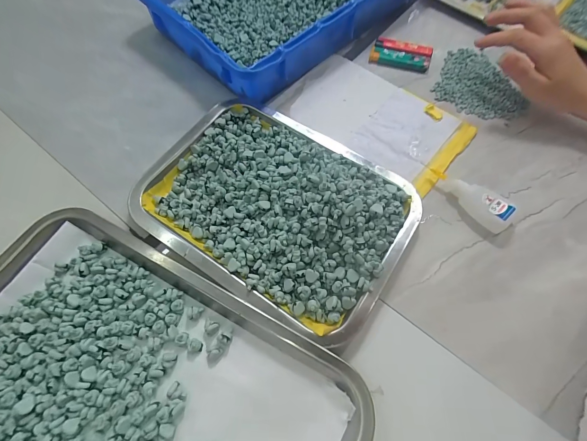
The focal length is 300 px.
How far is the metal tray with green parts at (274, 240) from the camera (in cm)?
30.1
